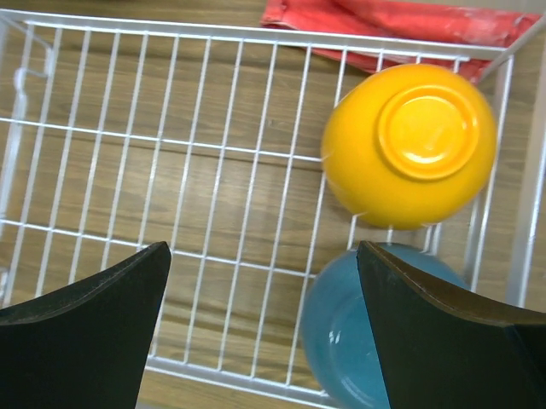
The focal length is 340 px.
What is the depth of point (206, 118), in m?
0.30
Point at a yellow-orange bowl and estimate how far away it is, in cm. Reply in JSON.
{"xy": [408, 149], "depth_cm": 17.9}
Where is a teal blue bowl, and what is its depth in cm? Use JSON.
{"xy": [339, 349], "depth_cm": 19.2}
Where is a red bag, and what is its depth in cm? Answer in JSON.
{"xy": [359, 17], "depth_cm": 25.7}
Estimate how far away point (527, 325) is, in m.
0.05
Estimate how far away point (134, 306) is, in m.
0.11
